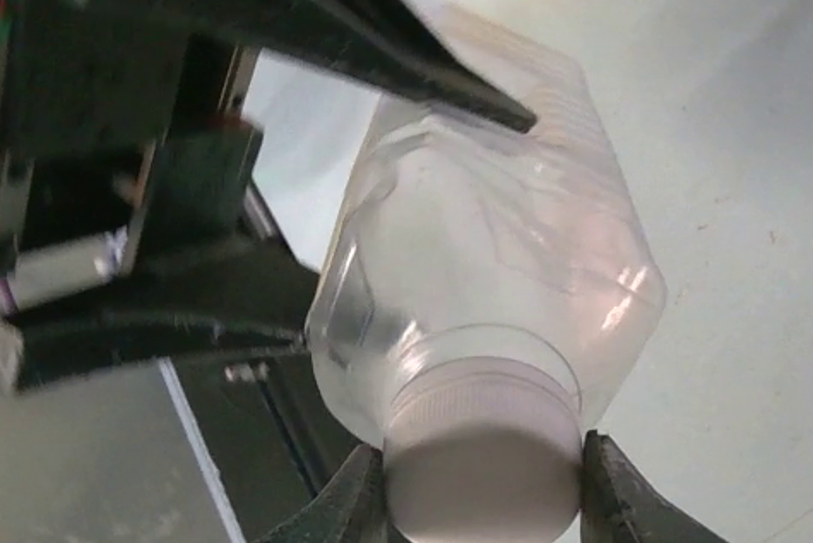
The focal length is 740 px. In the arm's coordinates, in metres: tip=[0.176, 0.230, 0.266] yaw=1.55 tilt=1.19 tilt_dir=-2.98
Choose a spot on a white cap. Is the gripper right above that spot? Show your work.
White cap: pixel (483, 430)
Where the gripper would land: (488, 451)
Error right in the picture ≈ 0.007 m
Error up in the picture ≈ 0.000 m
Picture right, in the arm's axes = (cos(yaw), sin(yaw)) = (cos(1.55), sin(1.55)) = (0.021, 1.000)
Picture up, in the arm's axes = (-sin(yaw), cos(yaw)) = (-1.000, 0.021)
Move = error right × picture right + error up × picture up = 0.007 × (0.021, 1.000) + 0.000 × (-1.000, 0.021) = (0.000, 0.007) m
Target = tip + move = (0.176, 0.230) + (0.000, 0.007) = (0.176, 0.237) m
Length of the move = √(0.000² + 0.007²) = 0.007 m
Lined up (within 0.02 m)? 0.007 < 0.02, so yes
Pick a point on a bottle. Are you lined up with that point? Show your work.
Bottle: pixel (488, 305)
Where the gripper would land: (488, 451)
Error right in the picture ≈ -0.001 m
Error up in the picture ≈ 0.031 m
Picture right, in the arm's axes = (cos(yaw), sin(yaw)) = (cos(1.55), sin(1.55)) = (0.021, 1.000)
Picture up, in the arm's axes = (-sin(yaw), cos(yaw)) = (-1.000, 0.021)
Move = error right × picture right + error up × picture up = -0.001 × (0.021, 1.000) + 0.031 × (-1.000, 0.021) = (-0.031, 0.000) m
Target = tip + move = (0.176, 0.230) + (-0.031, 0.000) = (0.145, 0.230) m
Length of the move = √((-0.031)² + 0.000²) = 0.031 m
Lined up (within 0.02 m)? 0.031 ≥ 0.02, so no
